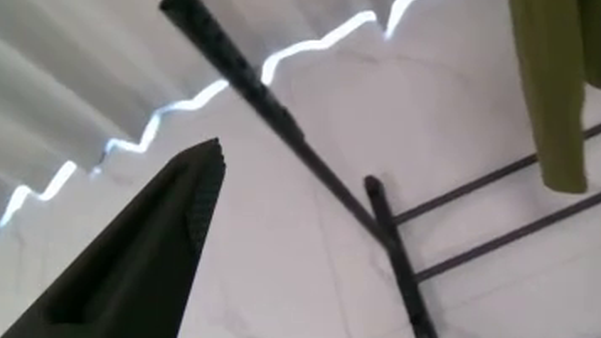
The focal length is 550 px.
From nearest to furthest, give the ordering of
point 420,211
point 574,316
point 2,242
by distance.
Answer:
point 574,316, point 420,211, point 2,242

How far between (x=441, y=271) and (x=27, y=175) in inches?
48.34

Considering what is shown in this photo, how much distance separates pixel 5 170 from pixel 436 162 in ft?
3.93

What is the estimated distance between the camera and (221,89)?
5.341 ft

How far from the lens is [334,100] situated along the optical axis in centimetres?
144.6

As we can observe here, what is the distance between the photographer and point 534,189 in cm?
107.9

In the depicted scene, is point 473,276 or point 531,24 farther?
point 473,276

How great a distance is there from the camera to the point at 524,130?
1155 mm

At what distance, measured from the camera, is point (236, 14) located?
147.7 cm

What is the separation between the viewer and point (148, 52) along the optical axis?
1.53 metres

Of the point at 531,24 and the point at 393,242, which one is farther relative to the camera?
the point at 393,242

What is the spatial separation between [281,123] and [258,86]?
68 millimetres

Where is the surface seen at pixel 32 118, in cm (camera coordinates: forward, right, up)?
(153.8, -67.9, 13.0)

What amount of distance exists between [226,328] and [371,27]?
0.86 metres

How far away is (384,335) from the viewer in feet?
3.54

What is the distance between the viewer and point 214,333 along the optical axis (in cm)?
126.0

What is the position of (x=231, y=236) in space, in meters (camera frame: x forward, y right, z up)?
(1.376, -0.159, -0.164)

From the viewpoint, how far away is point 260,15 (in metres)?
1.50

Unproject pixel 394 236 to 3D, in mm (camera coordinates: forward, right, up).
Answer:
(1151, 203, -143)

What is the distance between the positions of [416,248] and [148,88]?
36.02 inches

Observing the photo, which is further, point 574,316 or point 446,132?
point 446,132

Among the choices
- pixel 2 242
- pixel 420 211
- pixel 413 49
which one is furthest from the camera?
pixel 2 242

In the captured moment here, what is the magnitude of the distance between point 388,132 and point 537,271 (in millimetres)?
492
